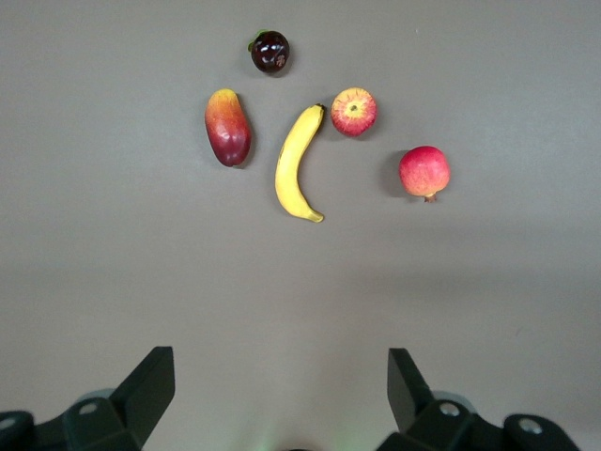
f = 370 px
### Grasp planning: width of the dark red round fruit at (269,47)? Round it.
6 cm

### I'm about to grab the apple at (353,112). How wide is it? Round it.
7 cm

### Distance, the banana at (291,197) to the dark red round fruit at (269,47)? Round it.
23 cm

